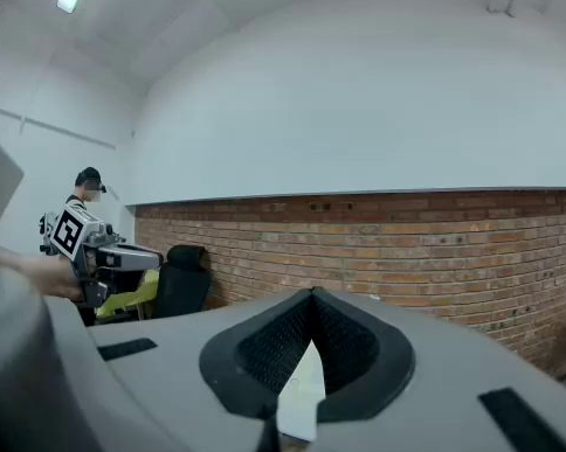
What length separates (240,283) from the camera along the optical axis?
1.163 m

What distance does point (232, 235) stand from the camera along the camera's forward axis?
1.194 m

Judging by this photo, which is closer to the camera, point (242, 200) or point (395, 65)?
point (395, 65)

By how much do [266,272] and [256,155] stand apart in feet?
2.213

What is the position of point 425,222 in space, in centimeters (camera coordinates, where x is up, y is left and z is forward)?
(0.0, -65.9, 67.1)

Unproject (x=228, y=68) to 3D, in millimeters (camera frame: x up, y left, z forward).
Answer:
(1196, 475, 1065)

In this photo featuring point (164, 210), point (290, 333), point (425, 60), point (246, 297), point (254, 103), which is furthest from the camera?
point (164, 210)

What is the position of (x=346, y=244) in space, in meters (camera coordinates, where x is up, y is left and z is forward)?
(-0.099, -0.316, 0.850)

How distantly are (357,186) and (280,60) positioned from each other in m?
0.977

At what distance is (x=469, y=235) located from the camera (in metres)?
0.564

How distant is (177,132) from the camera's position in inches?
51.46

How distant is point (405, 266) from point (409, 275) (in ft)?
0.155

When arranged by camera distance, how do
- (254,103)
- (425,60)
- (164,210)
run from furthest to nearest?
(164,210), (254,103), (425,60)

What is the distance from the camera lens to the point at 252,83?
95.0 cm

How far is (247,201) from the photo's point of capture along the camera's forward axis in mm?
1135

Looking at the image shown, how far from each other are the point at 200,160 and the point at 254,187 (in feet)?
1.717

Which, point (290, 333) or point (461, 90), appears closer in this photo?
point (290, 333)

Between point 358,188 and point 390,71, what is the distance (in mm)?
648

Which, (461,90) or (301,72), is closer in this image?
(461,90)

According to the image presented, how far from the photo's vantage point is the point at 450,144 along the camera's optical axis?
0.490 meters

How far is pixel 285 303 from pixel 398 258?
848 millimetres

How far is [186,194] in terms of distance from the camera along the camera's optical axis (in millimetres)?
1200

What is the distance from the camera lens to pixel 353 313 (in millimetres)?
75
